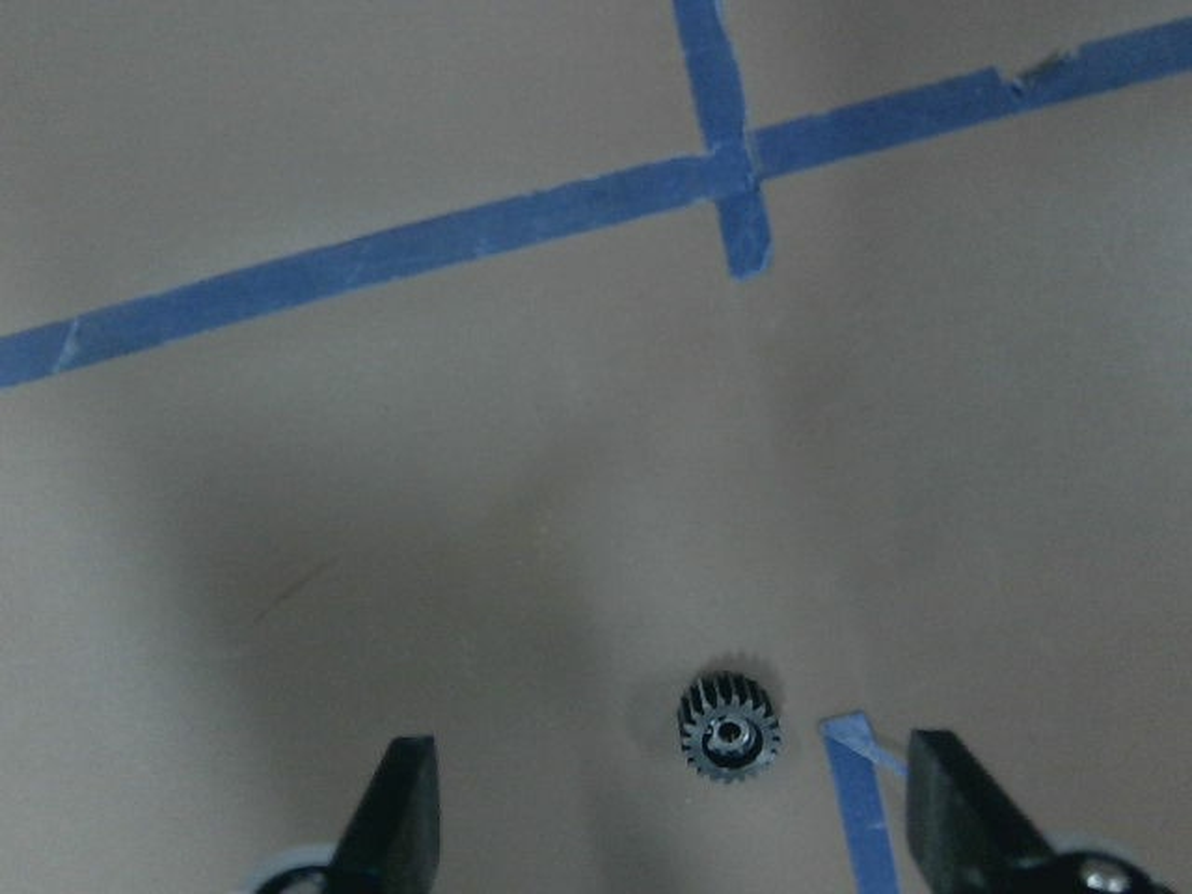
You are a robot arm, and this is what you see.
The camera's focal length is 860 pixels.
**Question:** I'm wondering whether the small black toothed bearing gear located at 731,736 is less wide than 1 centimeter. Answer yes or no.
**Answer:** No.

